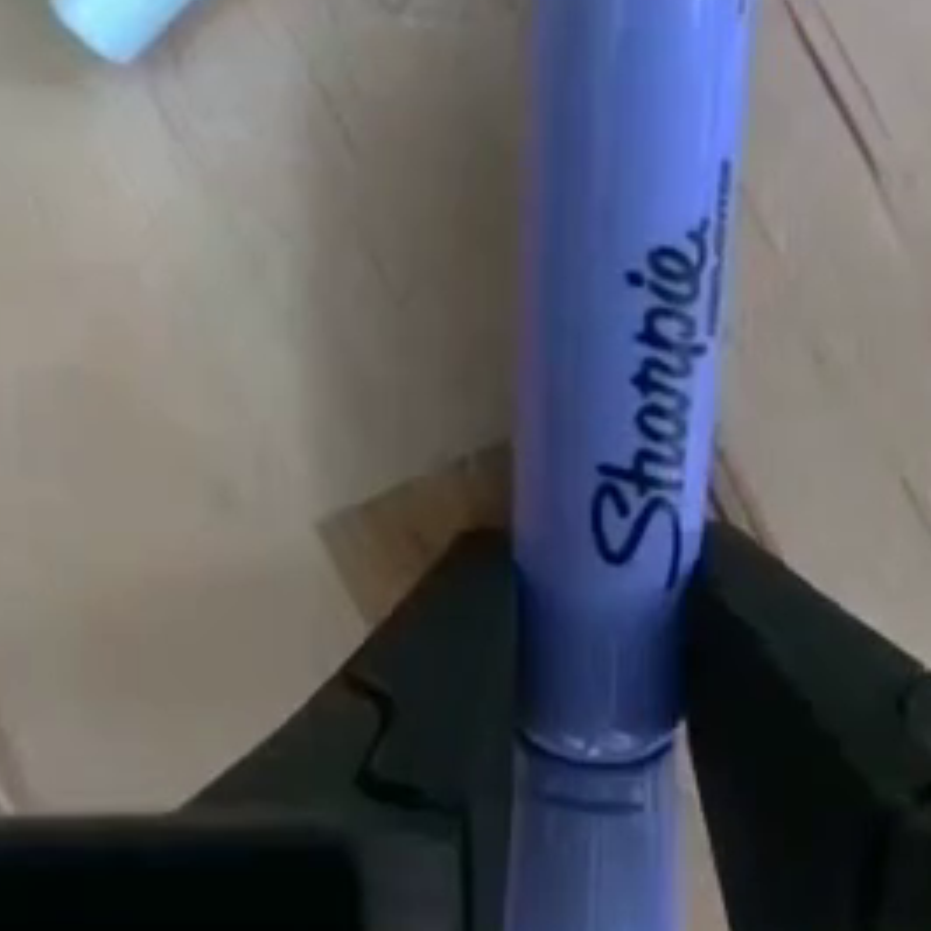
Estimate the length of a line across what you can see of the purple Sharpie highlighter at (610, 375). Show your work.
Actual size ≈ 1.4 cm
Edges: (520, 373), (716, 379)
Apparent size = √((716 − 520)² + (379 − 373)²) = 196 px
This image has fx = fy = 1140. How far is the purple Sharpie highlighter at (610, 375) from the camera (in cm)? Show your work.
Depth = focal length × actual size / apparent size = 1140 × 1.4 / 196 = 8.1 cm
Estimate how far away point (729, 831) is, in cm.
8.4
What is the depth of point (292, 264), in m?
0.09
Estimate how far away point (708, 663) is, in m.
0.09
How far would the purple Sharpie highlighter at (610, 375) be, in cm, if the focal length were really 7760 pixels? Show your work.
Depth = focal length × actual size / apparent size = 7760 × 1.4 / 196 = 55.4 cm
